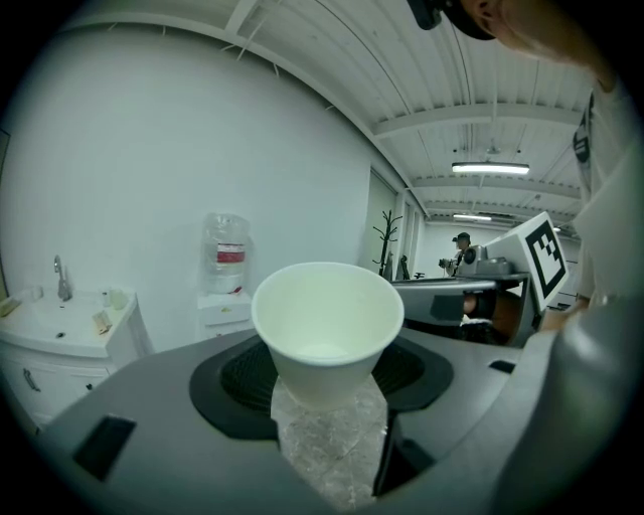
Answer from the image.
1. From the camera's point of view, is the empty cup located at <327, 323> more than 0.1 m away?
No.
2. Please determine whether the spot at pixel <272, 196> is closer to the camera than the spot at pixel <403, 171>.
Yes.
3. i need the depth for the spot at pixel <428, 174>
Round it.
2.4 m.
